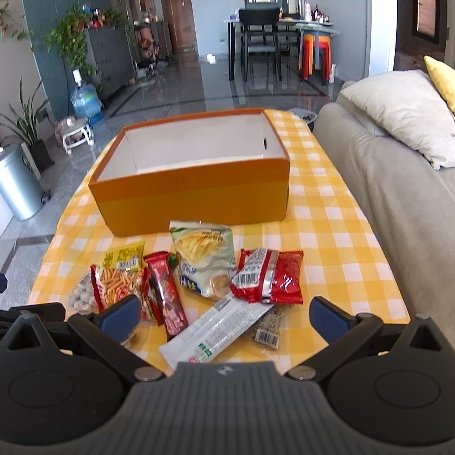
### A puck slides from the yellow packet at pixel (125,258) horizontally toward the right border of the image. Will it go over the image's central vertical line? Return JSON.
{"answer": "yes"}

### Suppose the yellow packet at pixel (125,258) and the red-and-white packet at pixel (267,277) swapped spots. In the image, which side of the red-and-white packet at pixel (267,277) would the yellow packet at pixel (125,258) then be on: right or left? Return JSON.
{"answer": "right"}

